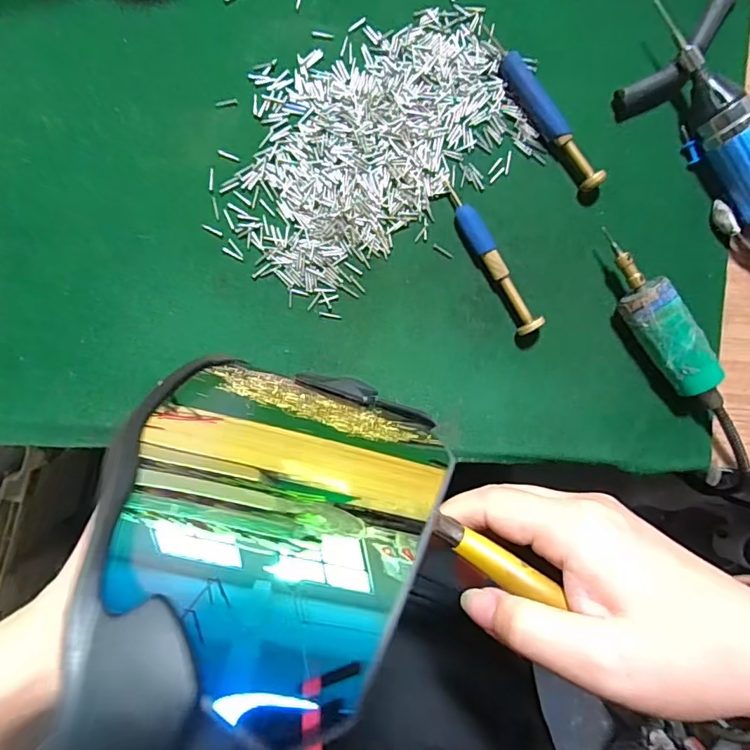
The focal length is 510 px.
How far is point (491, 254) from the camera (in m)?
0.277
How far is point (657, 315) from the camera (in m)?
0.273
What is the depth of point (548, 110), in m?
0.280
